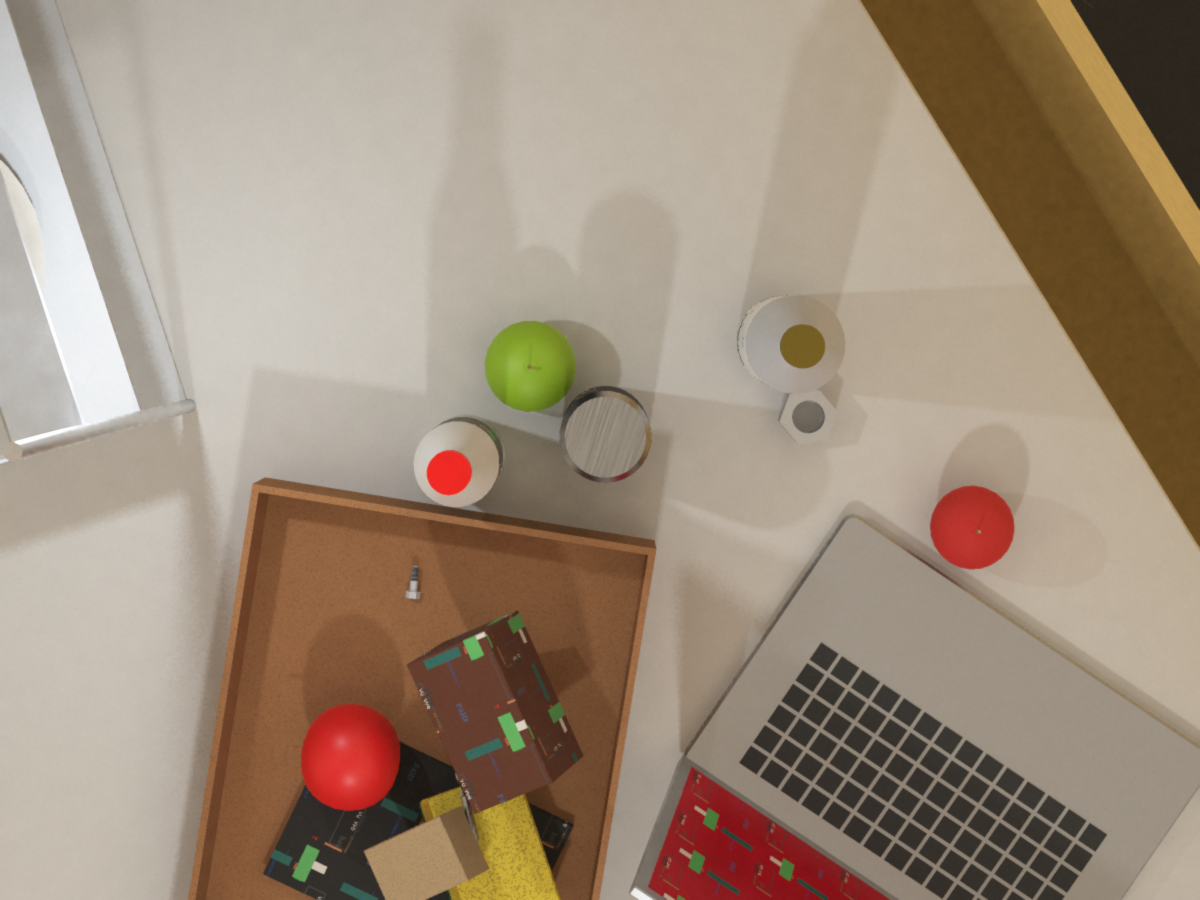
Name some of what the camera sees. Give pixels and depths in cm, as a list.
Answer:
- box (496, 712): 197.9 cm

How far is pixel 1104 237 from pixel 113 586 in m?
0.83

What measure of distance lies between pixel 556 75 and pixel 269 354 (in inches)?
11.92

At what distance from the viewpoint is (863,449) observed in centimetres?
209.9

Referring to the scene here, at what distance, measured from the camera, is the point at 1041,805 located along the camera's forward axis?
2102 mm

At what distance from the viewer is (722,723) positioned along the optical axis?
6.886 feet

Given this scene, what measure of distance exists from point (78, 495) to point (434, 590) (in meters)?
0.28

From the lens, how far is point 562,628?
2104mm

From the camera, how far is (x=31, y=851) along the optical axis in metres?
2.12

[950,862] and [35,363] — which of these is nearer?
[35,363]

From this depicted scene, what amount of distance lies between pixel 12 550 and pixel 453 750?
385 millimetres

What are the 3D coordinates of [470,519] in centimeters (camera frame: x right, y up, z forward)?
(-9.5, -5.1, 202.7)

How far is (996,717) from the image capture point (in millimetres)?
2099

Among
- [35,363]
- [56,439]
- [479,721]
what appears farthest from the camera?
[479,721]

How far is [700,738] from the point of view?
210.0cm

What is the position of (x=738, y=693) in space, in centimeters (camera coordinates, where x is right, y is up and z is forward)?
(10.5, -18.5, 209.8)

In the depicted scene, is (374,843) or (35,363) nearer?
(35,363)

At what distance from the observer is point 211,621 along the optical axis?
2107 millimetres
